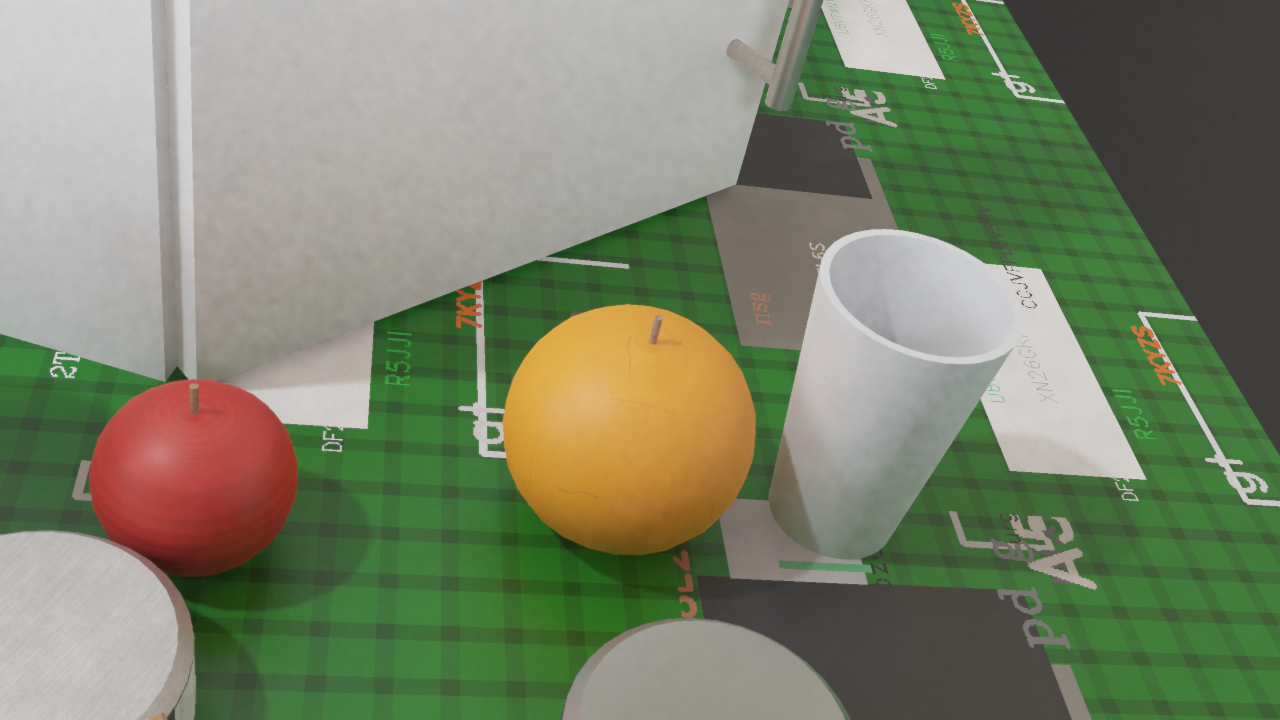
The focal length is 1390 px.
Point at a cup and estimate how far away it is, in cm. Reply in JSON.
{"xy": [882, 389], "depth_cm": 42.5}
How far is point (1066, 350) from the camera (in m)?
0.605
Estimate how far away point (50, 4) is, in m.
0.399
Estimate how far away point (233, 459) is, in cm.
39.9
